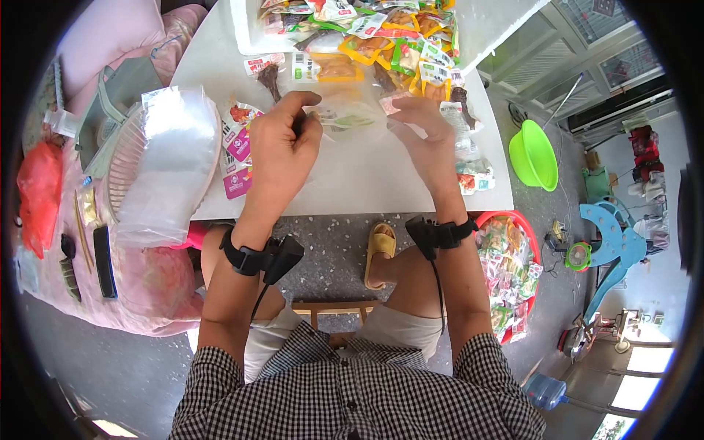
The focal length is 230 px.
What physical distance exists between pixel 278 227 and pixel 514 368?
5.685ft

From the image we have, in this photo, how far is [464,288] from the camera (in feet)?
0.94

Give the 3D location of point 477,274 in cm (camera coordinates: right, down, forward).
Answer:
(17.9, 7.8, 28.3)

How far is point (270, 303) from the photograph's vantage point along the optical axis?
14.68 inches

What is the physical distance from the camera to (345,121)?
287 millimetres

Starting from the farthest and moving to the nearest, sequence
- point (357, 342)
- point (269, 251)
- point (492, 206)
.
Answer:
point (492, 206) > point (357, 342) > point (269, 251)

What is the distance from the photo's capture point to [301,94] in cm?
18.9

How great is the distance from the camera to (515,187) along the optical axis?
3.687 ft

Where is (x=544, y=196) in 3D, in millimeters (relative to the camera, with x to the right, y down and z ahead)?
(1395, -172, 1190)

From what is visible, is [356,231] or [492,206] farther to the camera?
[356,231]

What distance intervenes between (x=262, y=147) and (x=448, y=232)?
25.1 centimetres

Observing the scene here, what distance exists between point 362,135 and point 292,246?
23.2cm

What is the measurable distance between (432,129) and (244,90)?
32.8 cm

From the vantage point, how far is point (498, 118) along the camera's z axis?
1.10 meters

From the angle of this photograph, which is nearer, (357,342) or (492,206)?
(357,342)

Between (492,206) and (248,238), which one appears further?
(492,206)

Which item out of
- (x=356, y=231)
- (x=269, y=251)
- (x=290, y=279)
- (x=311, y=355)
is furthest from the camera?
(x=356, y=231)

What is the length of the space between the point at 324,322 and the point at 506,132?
4.845 ft

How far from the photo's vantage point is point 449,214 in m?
0.28

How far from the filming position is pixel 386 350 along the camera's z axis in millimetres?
380

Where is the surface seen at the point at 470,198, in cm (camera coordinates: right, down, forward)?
(25.1, -4.8, 43.5)

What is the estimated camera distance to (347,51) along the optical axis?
1.130 feet

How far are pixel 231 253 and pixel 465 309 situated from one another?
1.067 feet
